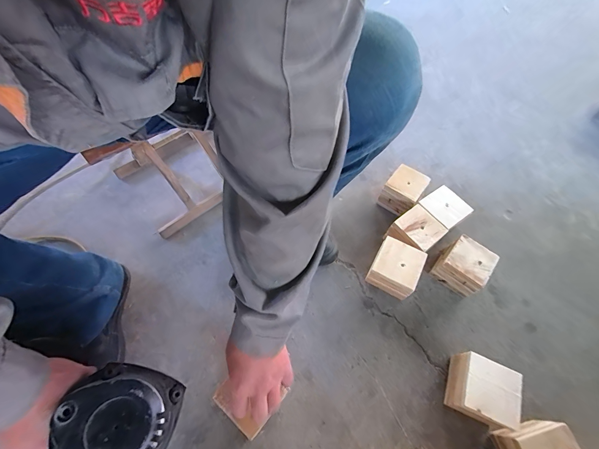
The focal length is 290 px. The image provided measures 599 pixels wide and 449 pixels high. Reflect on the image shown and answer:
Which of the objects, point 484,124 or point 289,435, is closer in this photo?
point 289,435

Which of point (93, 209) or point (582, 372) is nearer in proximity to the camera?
point (582, 372)

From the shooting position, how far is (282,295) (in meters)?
0.344

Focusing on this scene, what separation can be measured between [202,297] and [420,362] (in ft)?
1.579

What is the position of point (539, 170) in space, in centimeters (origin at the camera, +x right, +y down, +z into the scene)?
(76.6, -17.2, 92.3)

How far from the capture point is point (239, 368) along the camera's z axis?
0.415m

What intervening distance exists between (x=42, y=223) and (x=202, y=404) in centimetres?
58.4

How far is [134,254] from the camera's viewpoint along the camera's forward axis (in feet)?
2.248

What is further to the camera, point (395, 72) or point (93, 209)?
point (93, 209)

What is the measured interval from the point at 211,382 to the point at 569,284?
0.847m

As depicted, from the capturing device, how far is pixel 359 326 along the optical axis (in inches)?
24.42

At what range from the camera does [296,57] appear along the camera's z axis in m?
0.176

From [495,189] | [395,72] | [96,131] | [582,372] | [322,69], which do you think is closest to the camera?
[322,69]

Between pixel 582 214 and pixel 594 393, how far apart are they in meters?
0.512

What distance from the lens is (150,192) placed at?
30.27 inches

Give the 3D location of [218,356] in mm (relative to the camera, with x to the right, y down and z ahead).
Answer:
(-162, 264, 580)

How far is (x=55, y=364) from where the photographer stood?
12.71 inches

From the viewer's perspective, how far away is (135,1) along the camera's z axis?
0.478 feet

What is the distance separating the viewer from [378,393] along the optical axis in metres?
0.560

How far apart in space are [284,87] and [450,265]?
580 millimetres

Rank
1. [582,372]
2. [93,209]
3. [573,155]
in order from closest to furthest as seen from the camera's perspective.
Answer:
[582,372] → [93,209] → [573,155]

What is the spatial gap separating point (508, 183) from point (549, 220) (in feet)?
0.474

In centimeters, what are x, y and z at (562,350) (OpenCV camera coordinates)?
(56.3, 27.0, 62.0)
